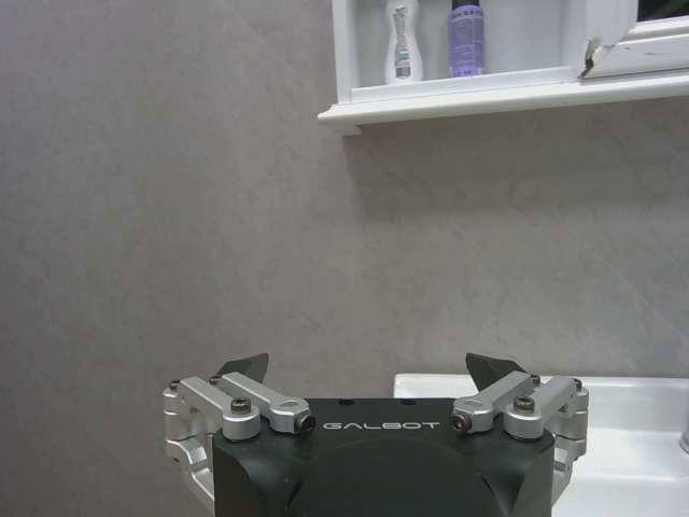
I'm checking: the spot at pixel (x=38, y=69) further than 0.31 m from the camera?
Yes.

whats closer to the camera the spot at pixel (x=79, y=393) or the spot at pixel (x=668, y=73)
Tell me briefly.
It looks like the spot at pixel (x=668, y=73) is nearer.

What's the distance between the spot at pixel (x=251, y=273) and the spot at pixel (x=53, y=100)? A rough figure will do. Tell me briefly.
About 0.46 m, straight-line.

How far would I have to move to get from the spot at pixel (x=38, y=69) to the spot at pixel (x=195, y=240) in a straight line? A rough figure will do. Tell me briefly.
Roughly 0.41 m in a straight line.

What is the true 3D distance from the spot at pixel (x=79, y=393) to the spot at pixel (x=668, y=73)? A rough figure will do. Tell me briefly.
Straight line: 1.05 m.

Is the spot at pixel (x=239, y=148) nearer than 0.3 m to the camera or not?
No.

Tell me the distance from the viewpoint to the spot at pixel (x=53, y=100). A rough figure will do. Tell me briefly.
Close to 0.73 m.

